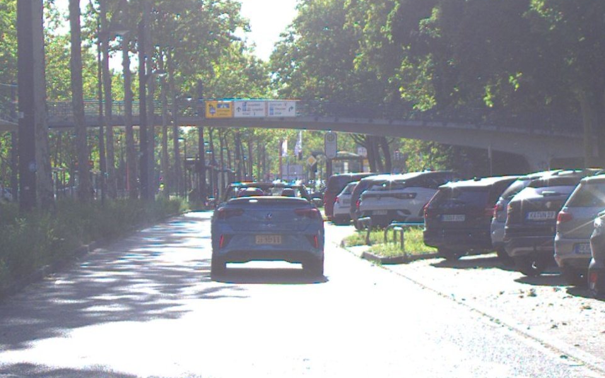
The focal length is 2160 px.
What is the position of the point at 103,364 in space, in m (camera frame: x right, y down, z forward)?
(-1.66, 1.45, 17.96)

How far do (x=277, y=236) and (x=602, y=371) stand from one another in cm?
1557

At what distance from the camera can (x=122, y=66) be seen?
73.6m

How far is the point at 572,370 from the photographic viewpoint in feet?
58.0

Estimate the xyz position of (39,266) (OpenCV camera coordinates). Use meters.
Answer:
(-3.60, 1.06, 29.50)

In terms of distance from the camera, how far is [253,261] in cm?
3294

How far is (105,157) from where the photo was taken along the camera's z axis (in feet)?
199

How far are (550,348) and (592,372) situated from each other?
2.27m

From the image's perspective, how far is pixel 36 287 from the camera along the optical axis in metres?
28.2

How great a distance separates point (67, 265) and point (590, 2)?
18785mm

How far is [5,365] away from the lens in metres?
17.8

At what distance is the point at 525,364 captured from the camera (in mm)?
18305

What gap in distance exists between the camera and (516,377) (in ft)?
55.8

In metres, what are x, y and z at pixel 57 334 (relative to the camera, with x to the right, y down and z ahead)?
(-2.41, 1.42, 21.20)

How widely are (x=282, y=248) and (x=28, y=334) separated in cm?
1204

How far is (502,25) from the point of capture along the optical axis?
196ft
